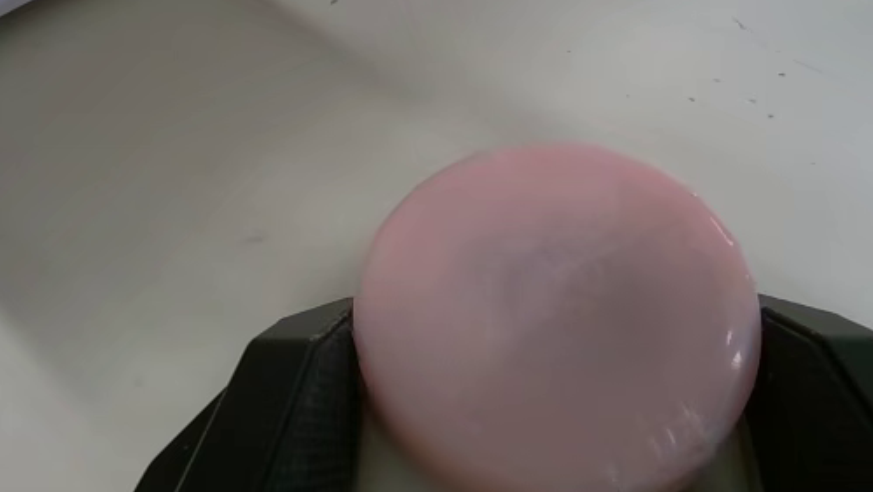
The width across the round pink makeup sponge at (555, 335) works out to 1.9 inches.
